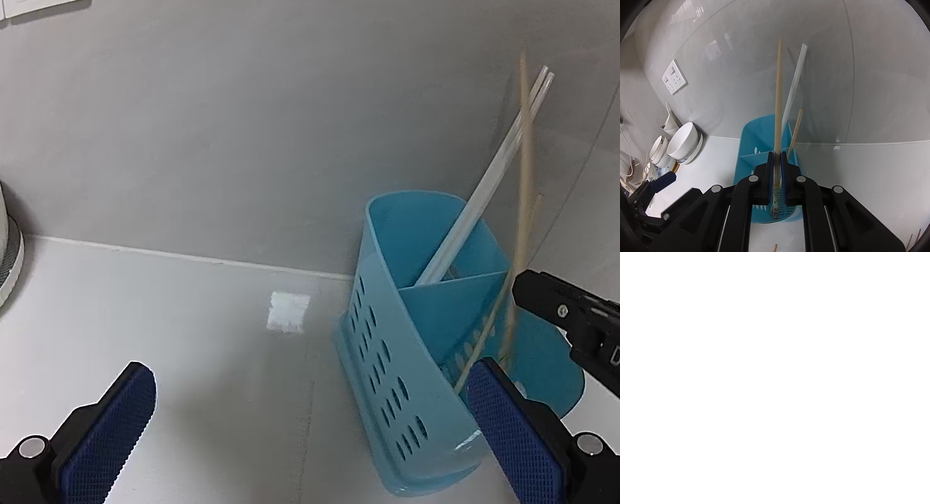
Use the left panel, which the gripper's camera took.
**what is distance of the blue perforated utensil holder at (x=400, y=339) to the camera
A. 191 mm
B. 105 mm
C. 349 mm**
A

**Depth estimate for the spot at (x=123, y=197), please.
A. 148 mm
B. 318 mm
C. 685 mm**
B

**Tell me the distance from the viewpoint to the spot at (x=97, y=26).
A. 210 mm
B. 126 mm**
A

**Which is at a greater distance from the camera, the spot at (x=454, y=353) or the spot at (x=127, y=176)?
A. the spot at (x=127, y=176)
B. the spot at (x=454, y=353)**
A

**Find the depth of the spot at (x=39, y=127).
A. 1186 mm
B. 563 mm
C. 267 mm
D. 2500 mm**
C

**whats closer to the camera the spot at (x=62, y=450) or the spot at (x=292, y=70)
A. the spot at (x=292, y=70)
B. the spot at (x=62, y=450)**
B

